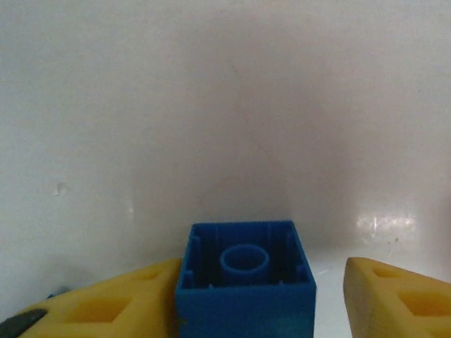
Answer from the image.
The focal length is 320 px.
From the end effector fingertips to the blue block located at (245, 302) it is 2.5 cm.
